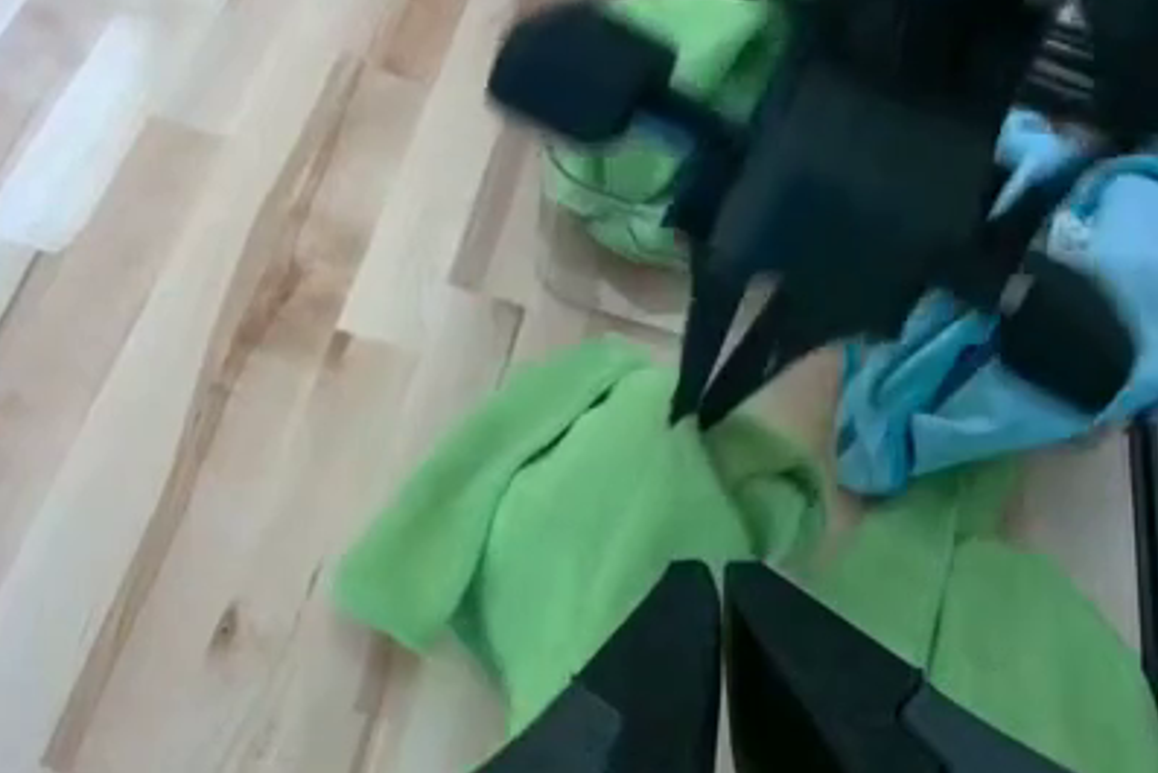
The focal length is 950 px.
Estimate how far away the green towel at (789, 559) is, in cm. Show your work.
Real size ≈ 33.6 cm
Edges: (380, 518), (1074, 588)
Size in the image = √((1074 - 380)² + (588 - 518)²) = 698 px
Distance from the camera = focal length × real size / size in the image = 950 × 33.6 / 698 = 45.7 cm
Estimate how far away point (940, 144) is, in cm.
22.1
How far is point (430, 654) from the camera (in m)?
0.42
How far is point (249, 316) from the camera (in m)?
0.46
